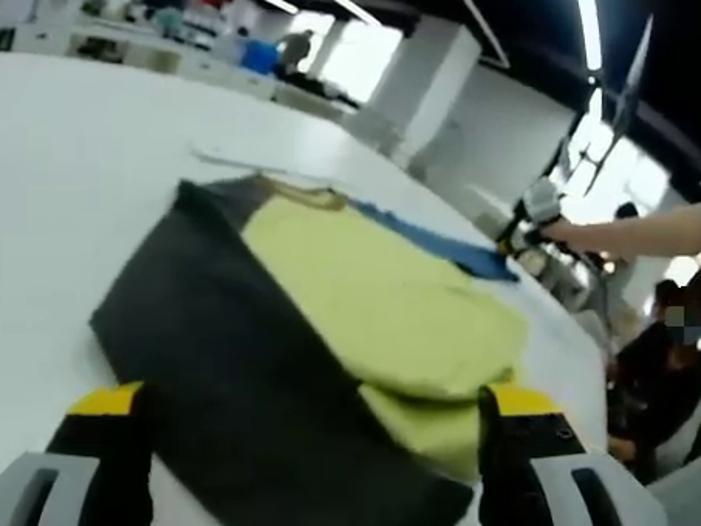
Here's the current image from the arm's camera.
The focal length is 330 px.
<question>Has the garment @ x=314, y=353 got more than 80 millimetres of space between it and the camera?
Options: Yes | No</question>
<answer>Yes</answer>
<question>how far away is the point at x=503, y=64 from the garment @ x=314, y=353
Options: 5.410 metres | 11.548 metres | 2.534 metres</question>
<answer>5.410 metres</answer>
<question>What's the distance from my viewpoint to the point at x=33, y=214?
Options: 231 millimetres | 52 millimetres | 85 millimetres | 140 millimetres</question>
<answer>140 millimetres</answer>
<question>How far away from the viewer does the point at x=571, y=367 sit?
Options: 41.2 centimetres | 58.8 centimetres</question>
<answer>41.2 centimetres</answer>
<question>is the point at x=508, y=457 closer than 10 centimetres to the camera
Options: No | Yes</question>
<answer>Yes</answer>
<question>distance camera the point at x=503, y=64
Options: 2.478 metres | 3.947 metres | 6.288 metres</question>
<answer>3.947 metres</answer>
